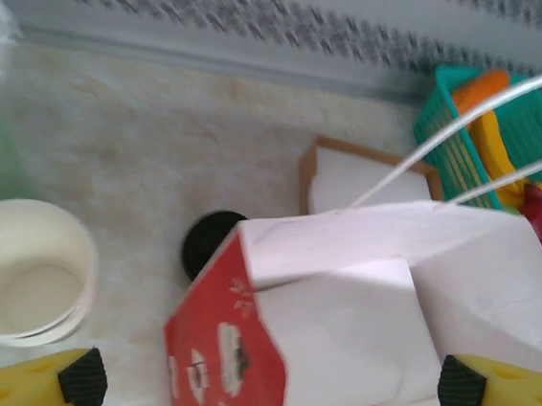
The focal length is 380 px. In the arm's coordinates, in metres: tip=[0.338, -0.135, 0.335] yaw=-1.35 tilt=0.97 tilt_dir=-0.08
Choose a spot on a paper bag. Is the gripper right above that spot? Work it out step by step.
Paper bag: at (352, 316)
Going straight down, the gripper lands at: (143, 402)
Gap right in the image ≈ 0.149 m
Gap up in the image ≈ 0.066 m
Image right, in the arm's axes = (cos(yaw), sin(yaw)) = (cos(-1.35), sin(-1.35)) = (0.219, -0.976)
Image up, in the arm's axes = (-sin(yaw), cos(yaw)) = (0.976, 0.219)
Move = gap right × image right + gap up × image up = 0.149 × (0.219, -0.976) + 0.066 × (0.976, 0.219) = (0.097, -0.131) m
New position = tip + move = (0.338, -0.135) + (0.097, -0.131) = (0.435, -0.266) m
Length of the move = √(0.097² + (-0.131)²) = 0.163 m
Lined up (within 0.02 m)? 0.163 ≥ 0.02, so no
